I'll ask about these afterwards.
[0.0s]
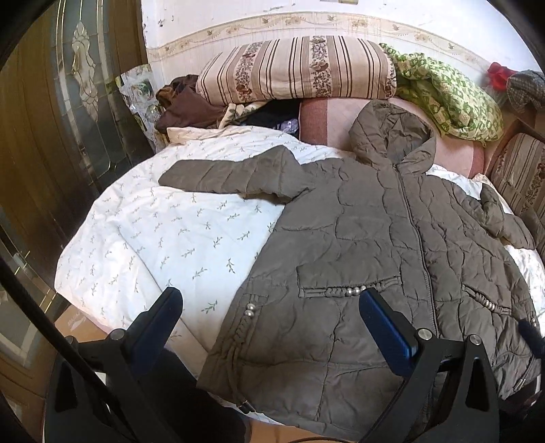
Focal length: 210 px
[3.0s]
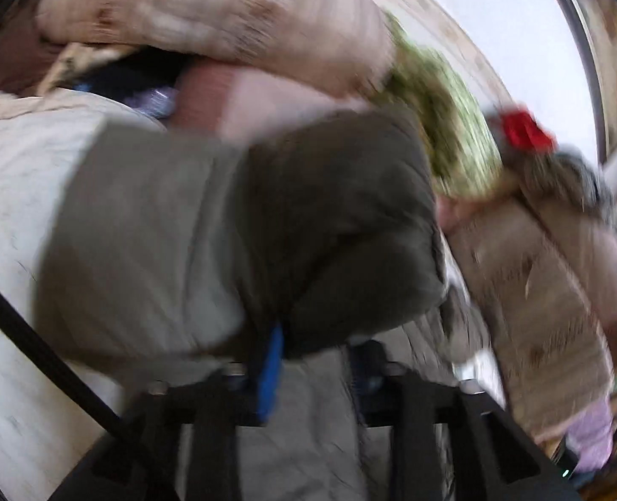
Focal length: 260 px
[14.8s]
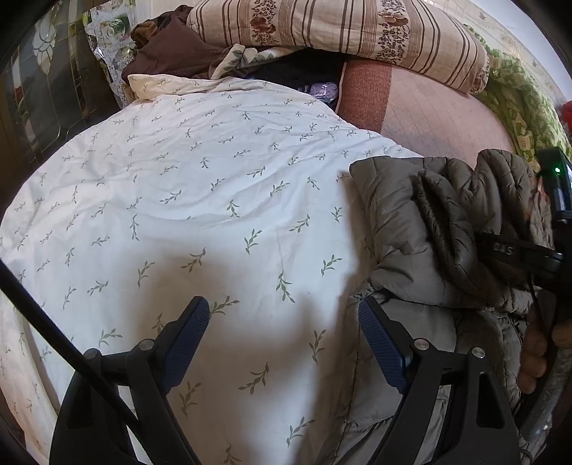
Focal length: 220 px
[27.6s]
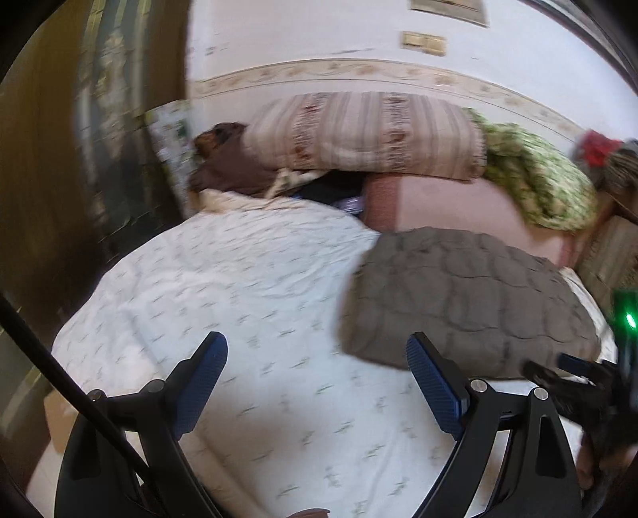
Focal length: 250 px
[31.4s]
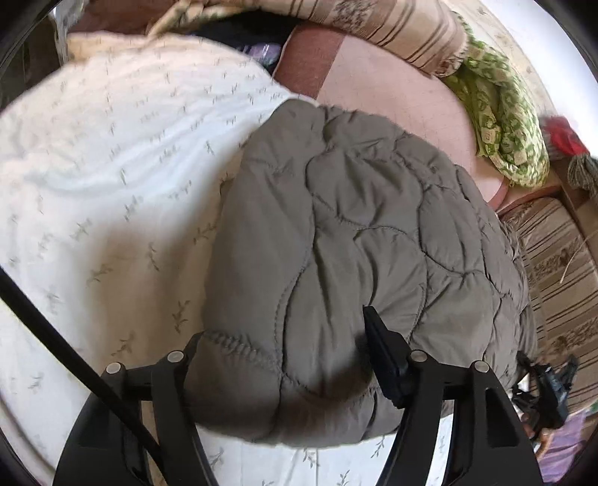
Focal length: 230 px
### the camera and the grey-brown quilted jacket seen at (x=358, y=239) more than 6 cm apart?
yes

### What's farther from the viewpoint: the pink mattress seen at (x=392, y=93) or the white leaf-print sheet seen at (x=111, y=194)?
the pink mattress

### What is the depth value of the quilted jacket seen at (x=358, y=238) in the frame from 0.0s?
30.6 cm

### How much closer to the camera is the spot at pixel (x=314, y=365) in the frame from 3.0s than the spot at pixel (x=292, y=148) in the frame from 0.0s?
35.2 cm

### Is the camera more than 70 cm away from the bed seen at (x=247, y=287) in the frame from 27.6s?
no

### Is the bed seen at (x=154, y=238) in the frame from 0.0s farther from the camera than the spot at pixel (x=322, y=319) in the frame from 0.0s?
yes

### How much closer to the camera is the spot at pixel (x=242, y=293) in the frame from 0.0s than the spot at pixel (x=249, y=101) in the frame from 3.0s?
15.9 cm

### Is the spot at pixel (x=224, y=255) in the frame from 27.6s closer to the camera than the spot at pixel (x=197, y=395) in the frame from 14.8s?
no

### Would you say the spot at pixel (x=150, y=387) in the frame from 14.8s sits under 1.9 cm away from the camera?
no

